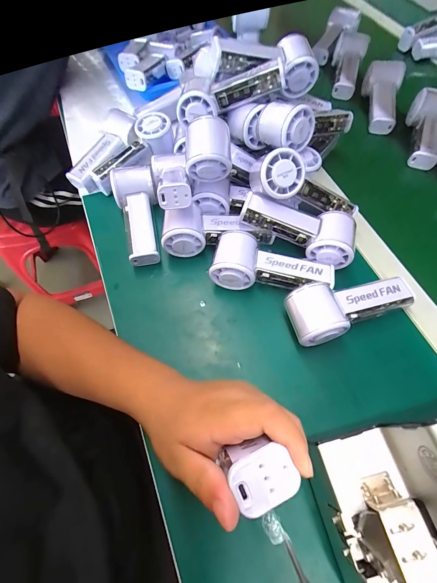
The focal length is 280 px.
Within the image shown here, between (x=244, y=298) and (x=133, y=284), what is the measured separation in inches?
6.07

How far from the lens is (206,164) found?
1.120 feet

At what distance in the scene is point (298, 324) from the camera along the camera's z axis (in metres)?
0.316

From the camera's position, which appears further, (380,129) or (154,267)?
(380,129)

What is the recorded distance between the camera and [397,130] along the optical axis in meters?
0.531

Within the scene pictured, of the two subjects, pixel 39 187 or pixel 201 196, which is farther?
pixel 39 187

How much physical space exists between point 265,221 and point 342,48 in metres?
0.493

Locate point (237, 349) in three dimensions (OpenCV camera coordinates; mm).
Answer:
(23, 71, 344)

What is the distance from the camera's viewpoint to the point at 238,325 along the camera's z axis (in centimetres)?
35.7

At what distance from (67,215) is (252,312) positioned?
64.6cm

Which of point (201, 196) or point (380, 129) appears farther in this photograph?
point (380, 129)

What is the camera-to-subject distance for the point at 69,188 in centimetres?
67.0

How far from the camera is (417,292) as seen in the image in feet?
1.313

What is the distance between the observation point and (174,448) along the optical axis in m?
0.187

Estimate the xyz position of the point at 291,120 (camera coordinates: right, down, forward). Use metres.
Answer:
(0.091, -0.213, 0.352)

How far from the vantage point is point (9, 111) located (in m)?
0.529

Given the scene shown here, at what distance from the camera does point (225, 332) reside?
0.353m

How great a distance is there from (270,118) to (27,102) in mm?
432

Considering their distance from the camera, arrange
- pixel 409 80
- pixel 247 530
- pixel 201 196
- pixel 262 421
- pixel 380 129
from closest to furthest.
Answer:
pixel 262 421, pixel 247 530, pixel 201 196, pixel 380 129, pixel 409 80

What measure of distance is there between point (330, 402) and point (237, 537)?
0.163m

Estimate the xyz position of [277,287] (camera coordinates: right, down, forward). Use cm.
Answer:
(7.6, -0.5, 36.7)

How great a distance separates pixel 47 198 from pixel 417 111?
78.5 cm

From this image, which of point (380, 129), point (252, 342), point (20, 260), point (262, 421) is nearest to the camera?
point (262, 421)
